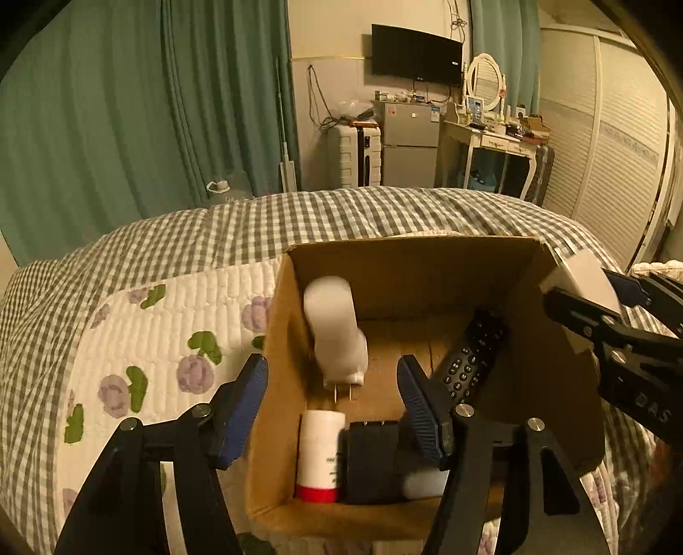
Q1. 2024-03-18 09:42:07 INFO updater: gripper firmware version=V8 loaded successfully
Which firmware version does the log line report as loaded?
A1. Version V8

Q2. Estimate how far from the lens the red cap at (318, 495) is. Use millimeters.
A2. roughly 149 millimetres

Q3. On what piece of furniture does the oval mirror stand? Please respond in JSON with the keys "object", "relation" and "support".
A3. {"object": "oval mirror", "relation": "on", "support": "white dressing table"}

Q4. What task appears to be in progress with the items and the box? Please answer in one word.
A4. Packing

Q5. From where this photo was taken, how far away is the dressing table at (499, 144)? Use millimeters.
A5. roughly 1356 millimetres

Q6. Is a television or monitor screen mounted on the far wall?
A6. Yes, a black screen is mounted on the far wall.

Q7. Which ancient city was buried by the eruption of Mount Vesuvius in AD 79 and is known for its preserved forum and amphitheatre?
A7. Pompeii

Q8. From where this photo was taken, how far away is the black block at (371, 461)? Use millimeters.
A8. roughly 156 millimetres

